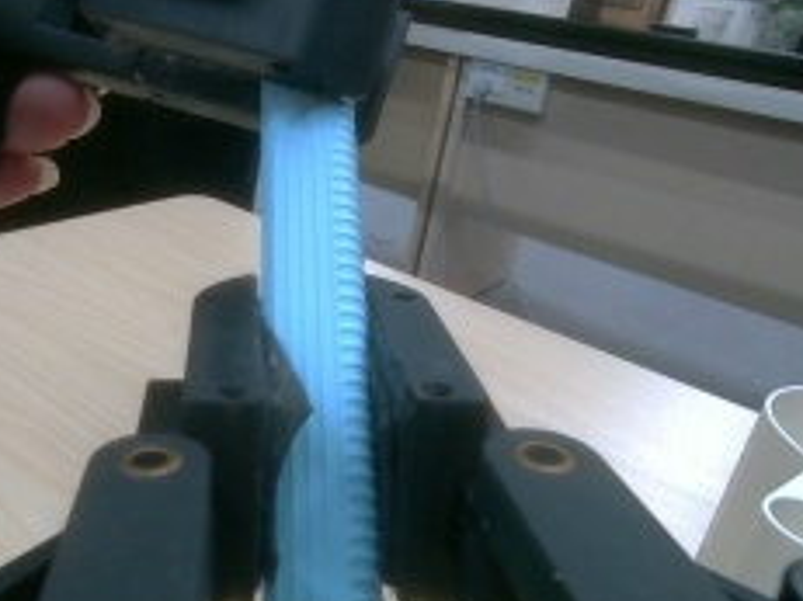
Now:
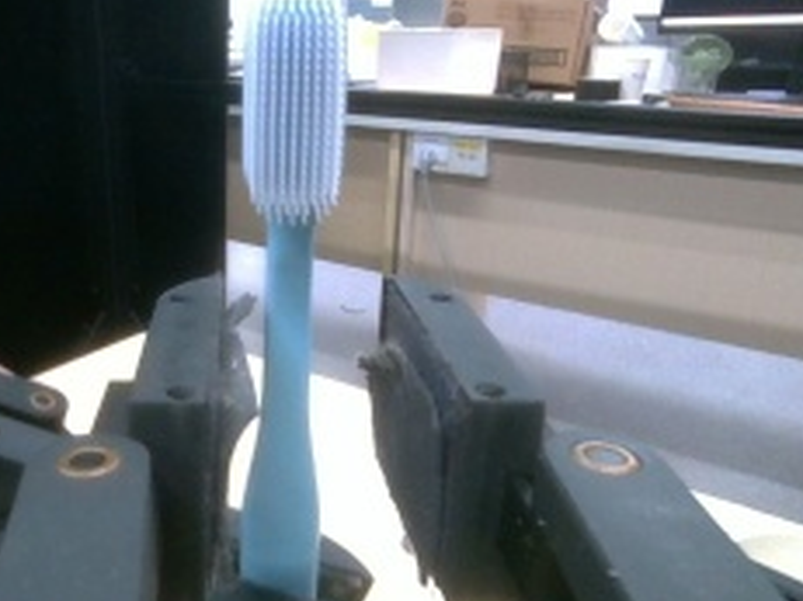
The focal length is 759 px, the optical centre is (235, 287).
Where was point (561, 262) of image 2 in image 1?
[602, 210]
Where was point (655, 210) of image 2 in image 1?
[709, 167]
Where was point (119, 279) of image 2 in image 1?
[155, 171]
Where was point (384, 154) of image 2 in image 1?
[438, 79]
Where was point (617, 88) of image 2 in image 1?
[692, 36]
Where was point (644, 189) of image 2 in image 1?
[702, 144]
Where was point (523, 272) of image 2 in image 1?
[561, 216]
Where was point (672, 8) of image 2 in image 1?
out of view
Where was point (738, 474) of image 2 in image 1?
hidden
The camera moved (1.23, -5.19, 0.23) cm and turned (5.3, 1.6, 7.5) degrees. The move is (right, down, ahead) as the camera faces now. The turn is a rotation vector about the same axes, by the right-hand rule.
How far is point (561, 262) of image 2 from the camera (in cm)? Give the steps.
In image 1: (602, 210)
Lens distortion: small
With the camera's turn undone = (602, 210) rotated by (-5.3, -1.6, -7.5) degrees = (565, 236)
Shift in y = 236 - 262 = -26 px
Pixels from centre = 236 - 287 = -51 px
Depth = (focal length × move down - pixels from centre × move ahead) / shift = (759 × (-5.19) - (-51) × 0.23) / (-26) = (-3939.21 - (-11.73)) / (-26) = -3927.48 / (-26) = 151.1 cm
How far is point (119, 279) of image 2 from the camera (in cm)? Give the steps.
In image 1: (155, 171)
Lens distortion: small
With the camera's turn undone = (155, 171) rotated by (-5.3, -1.6, -7.5) degrees = (125, 254)
Shift in y = 254 - 279 = -25 px
Pixels from centre = 254 - 287 = -33 px
Depth = (focal length × move down - pixels from centre × move ahead) / shift = (759 × (-5.19) - (-33) × 0.23) / (-25) = (-3939.21 - (-7.59)) / (-25) = -3931.62 / (-25) = 157.3 cm
